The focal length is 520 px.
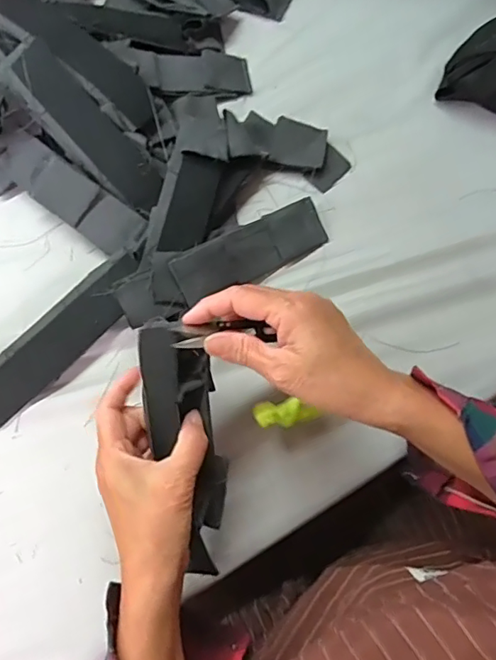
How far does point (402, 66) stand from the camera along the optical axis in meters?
0.525

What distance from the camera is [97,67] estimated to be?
46.9cm

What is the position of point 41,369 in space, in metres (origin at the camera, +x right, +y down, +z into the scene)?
(-0.178, 0.034, 0.452)

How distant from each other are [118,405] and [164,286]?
0.371 feet

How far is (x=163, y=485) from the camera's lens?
1.087ft

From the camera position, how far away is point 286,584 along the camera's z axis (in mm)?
484

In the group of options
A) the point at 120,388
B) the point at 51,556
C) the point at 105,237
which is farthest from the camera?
the point at 105,237

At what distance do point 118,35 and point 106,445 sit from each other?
1.325ft

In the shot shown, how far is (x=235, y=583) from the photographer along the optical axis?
1.546 ft

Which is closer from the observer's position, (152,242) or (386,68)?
(152,242)

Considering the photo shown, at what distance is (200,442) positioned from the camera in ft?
1.162

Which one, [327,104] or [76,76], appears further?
[327,104]

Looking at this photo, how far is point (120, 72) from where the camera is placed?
475mm

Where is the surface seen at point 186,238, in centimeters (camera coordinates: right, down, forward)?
(-5.4, -8.0, 45.4)

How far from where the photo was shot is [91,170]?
0.478m

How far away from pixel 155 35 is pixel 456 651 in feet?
1.845

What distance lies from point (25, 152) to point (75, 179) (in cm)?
6.1

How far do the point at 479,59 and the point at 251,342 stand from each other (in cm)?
37.5

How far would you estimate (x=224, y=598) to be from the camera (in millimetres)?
461

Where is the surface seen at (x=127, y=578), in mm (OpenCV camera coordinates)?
(-74, 151, 324)

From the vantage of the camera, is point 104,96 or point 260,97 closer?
point 104,96

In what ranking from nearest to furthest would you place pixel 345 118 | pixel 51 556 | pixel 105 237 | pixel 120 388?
pixel 120 388, pixel 51 556, pixel 105 237, pixel 345 118

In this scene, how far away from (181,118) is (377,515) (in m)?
0.425
